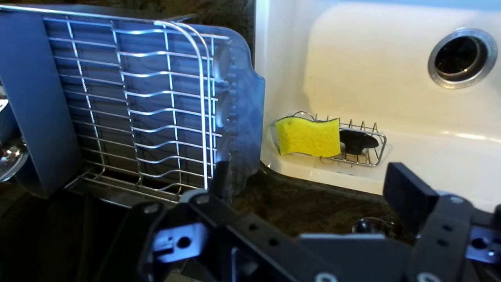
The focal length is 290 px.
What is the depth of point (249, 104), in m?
0.451
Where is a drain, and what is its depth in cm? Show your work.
Pixel: (463, 56)
Edge pixels: (450, 34), (475, 83)
Span in pixels = √((475 - 450)² + (83 - 34)²) = 55 px
Real span ≈ 11.2 cm
Distance from the camera = focal length × real span / span in pixels = 290 × 11.2 / 55 = 59.1 cm
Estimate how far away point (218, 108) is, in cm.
34.8
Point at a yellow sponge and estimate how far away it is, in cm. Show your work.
Pixel: (308, 137)
Edge pixels: (277, 135), (339, 138)
Span in pixels = √((339 - 277)² + (138 - 135)²) = 62 px
Real span ≈ 11.3 cm
Distance from the camera = focal length × real span / span in pixels = 290 × 11.3 / 62 = 52.9 cm
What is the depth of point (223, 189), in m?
0.128
